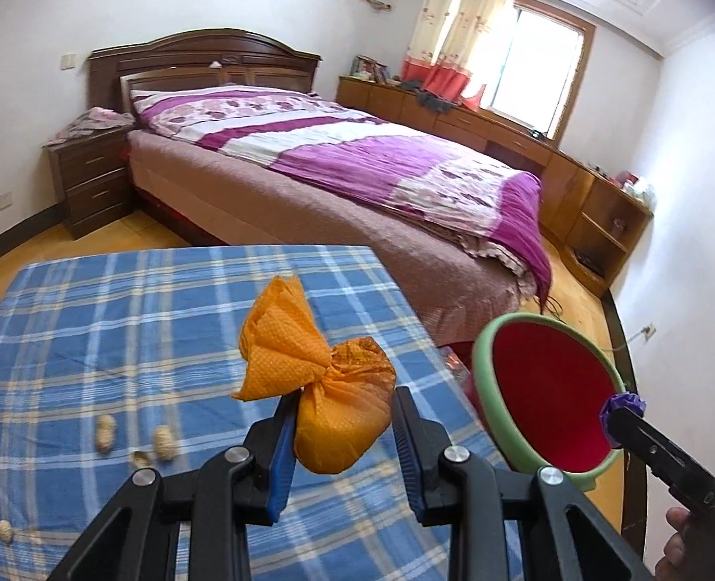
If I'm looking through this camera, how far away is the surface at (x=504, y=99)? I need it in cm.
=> It's about 269.2 cm away.
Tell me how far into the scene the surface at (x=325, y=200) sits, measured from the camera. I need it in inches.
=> The surface at (x=325, y=200) sits about 34.5 in away.
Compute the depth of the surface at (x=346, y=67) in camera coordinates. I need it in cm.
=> The depth is 293.2 cm.
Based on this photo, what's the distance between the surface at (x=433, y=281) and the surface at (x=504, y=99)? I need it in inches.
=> Approximately 122.1 in.
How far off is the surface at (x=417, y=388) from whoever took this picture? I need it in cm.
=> Maybe 30.2 cm.
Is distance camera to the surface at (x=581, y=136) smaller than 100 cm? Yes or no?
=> No.
